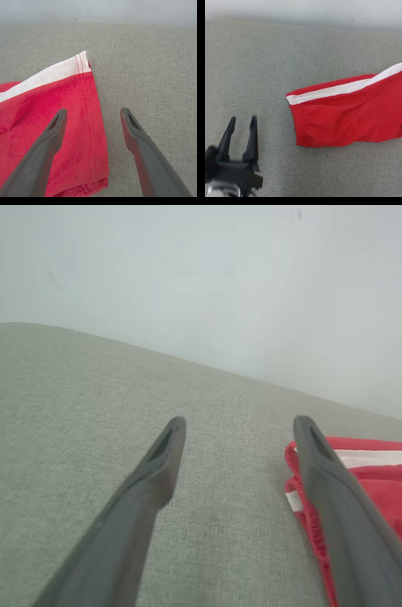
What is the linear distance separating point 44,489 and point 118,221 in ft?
1.571

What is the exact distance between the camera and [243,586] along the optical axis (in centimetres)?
16.1

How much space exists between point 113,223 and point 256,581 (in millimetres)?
570

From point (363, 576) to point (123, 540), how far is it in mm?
54

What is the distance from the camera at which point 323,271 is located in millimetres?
479

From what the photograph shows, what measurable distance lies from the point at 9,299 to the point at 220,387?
1.624 feet

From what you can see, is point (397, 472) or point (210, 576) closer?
point (210, 576)

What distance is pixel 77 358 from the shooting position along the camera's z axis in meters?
0.355

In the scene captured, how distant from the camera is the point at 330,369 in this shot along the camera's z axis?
56.7 cm

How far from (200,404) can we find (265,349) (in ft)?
1.022

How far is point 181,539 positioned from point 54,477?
102mm

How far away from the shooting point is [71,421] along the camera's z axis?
252mm

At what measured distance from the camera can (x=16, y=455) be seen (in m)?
0.213

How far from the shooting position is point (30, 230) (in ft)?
1.680

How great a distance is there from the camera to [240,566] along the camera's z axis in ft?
0.555

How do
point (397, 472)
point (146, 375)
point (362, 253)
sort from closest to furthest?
point (397, 472), point (146, 375), point (362, 253)

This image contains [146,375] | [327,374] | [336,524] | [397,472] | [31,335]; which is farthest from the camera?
[327,374]

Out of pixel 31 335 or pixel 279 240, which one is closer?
pixel 31 335

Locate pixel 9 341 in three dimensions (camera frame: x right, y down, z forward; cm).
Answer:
(-24.1, -8.2, 36.9)

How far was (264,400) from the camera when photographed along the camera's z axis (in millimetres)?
357

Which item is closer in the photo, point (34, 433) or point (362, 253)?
point (34, 433)

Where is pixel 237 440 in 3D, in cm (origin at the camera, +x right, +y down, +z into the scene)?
(3.8, 3.5, 26.9)

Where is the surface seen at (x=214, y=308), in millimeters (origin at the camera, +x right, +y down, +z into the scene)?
(29, -192, 539)
